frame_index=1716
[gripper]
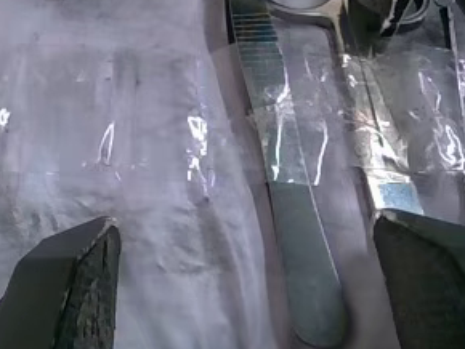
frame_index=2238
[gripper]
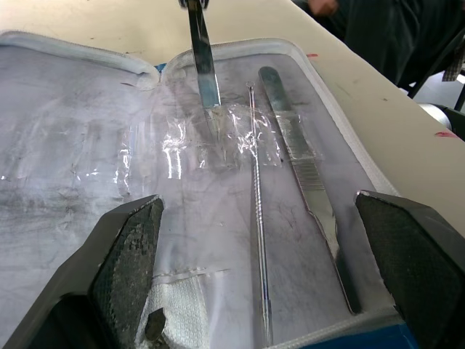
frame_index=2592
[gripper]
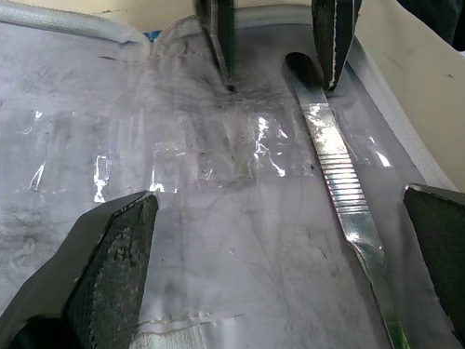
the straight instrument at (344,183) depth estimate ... 10.7 centimeters.
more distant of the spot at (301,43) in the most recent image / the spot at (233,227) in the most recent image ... The spot at (301,43) in the most recent image.
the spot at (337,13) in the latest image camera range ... 12.8 centimeters.
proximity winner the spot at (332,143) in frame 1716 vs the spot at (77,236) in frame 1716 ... The spot at (77,236) in frame 1716.
